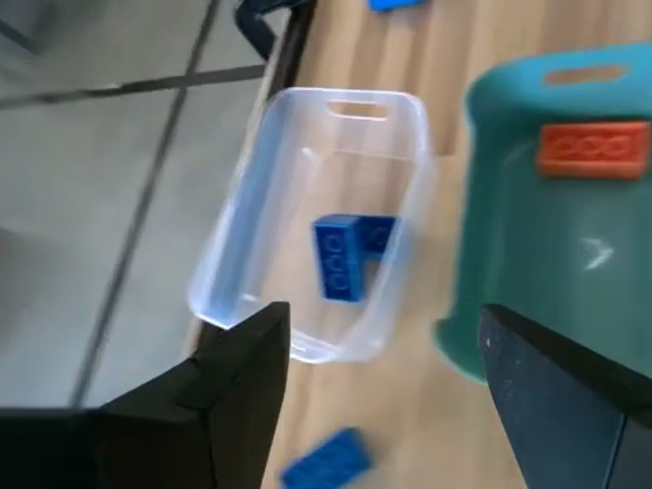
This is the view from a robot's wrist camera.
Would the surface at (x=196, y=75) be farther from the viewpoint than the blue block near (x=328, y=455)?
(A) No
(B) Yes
B

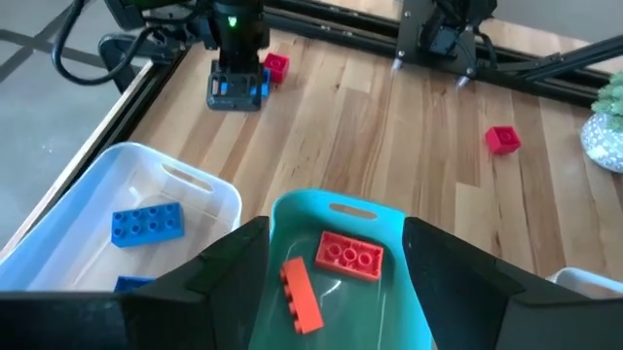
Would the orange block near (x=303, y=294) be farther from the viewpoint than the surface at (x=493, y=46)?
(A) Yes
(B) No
B

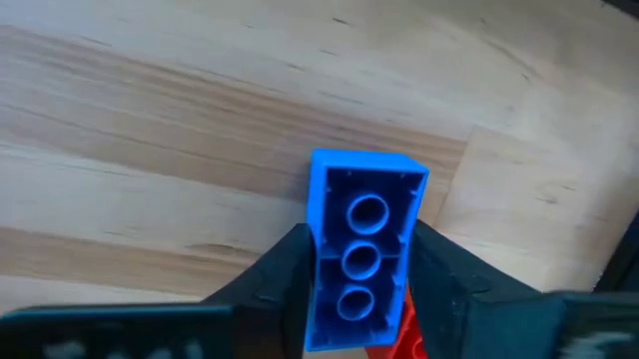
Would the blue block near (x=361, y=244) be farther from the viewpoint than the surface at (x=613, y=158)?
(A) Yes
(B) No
B

